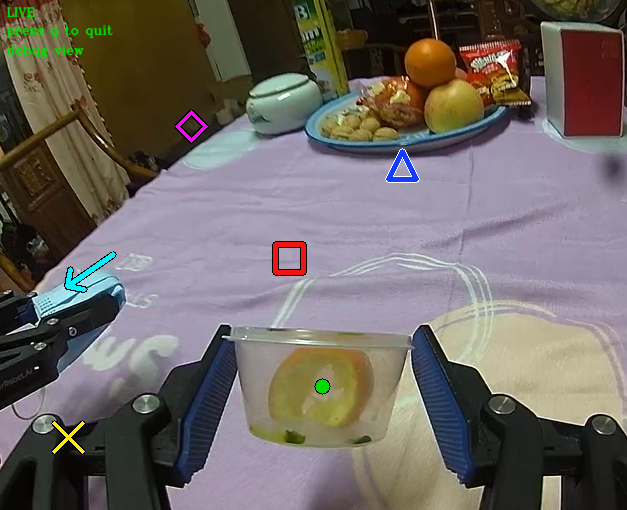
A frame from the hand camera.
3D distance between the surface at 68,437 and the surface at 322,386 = 70 mm.
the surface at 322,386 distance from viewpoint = 98 mm.
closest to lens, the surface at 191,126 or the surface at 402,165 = The surface at 402,165.
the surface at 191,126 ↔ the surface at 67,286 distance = 2386 mm.
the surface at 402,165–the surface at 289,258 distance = 180 mm.
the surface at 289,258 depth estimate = 316 mm.
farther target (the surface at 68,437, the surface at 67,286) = The surface at 67,286.
